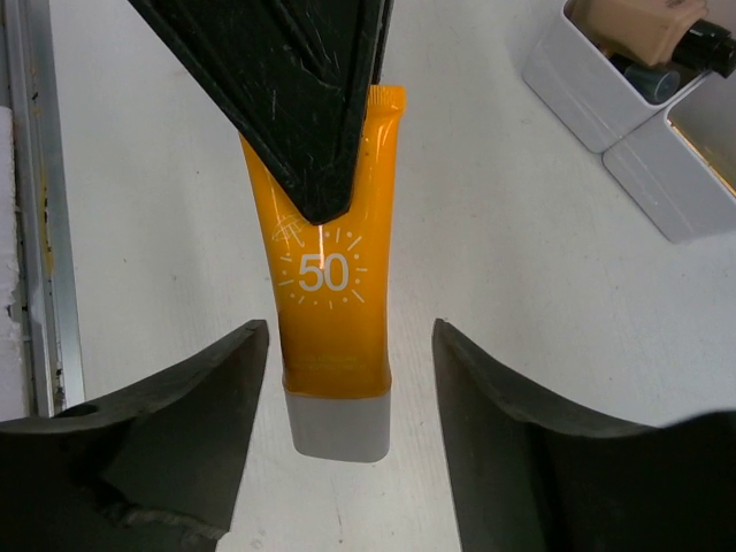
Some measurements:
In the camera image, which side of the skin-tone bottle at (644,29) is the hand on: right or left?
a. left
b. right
a. left
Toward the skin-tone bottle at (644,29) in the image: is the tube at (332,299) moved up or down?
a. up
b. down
a. up
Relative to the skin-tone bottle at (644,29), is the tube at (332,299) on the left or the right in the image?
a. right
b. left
b. left
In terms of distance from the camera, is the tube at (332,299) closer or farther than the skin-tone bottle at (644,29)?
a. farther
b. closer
b. closer
